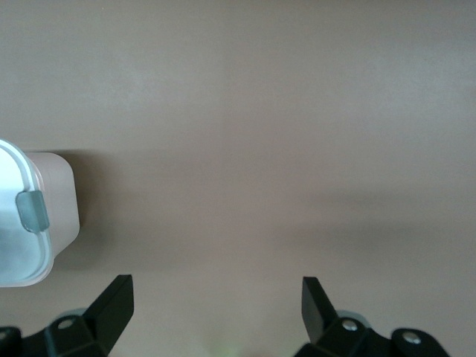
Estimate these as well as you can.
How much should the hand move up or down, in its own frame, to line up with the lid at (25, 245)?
down: 75 mm

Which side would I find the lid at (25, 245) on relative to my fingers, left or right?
left

